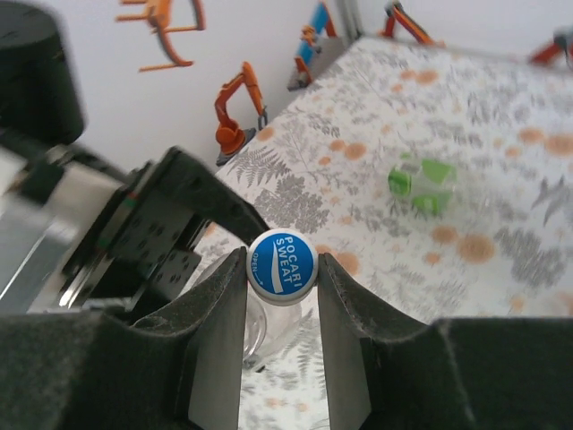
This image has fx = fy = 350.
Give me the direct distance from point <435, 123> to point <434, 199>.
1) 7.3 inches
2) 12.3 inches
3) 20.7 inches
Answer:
1) 7.3 inches
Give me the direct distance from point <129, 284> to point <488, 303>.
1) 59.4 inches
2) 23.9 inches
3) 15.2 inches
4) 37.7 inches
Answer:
3) 15.2 inches
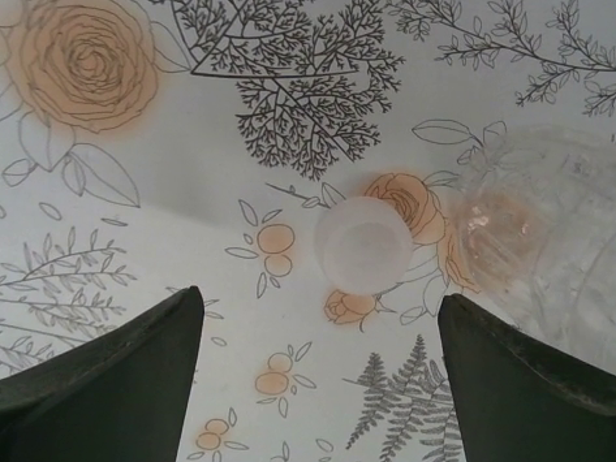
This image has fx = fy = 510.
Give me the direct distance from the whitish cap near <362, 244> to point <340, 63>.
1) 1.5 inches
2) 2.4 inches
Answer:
2) 2.4 inches
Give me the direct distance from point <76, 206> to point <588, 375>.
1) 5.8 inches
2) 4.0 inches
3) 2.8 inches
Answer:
1) 5.8 inches
